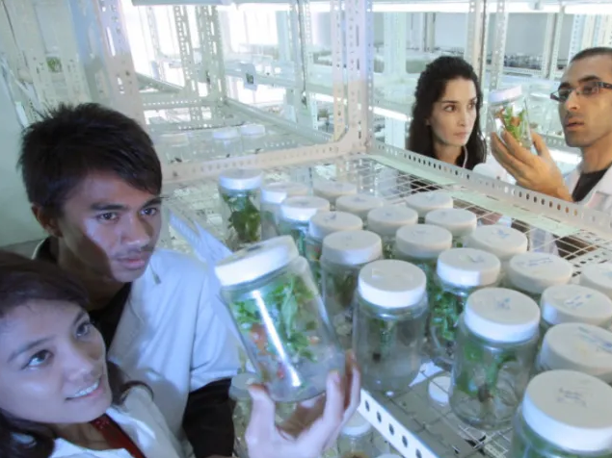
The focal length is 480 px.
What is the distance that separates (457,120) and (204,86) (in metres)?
1.61

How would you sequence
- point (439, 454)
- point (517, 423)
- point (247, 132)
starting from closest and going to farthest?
point (517, 423) → point (439, 454) → point (247, 132)

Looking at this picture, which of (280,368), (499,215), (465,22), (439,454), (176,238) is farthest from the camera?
(465,22)

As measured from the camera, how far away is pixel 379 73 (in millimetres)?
4710

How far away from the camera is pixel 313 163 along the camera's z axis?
1.47m

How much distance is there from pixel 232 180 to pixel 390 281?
2.02 ft

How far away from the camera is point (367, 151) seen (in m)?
1.54

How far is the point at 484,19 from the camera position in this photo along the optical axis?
187 cm

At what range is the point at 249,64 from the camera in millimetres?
3749

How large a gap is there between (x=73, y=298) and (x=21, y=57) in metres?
3.44

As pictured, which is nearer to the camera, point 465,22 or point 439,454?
point 439,454

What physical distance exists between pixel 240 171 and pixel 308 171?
308 millimetres

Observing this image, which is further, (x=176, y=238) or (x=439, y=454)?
(x=176, y=238)

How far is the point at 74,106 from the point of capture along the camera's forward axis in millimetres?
1223

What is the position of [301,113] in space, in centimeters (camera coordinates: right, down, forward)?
(0, -74, 330)

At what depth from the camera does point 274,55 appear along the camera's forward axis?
6.21 m

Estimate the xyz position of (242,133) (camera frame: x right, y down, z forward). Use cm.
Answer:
(-20, -32, 179)

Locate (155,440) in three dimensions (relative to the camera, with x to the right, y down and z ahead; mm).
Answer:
(-277, 405, 957)

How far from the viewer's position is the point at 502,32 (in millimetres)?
2001

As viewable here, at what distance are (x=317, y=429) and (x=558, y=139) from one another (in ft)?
6.17

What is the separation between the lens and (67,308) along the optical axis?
803 millimetres

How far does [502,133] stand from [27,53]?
3.11 m
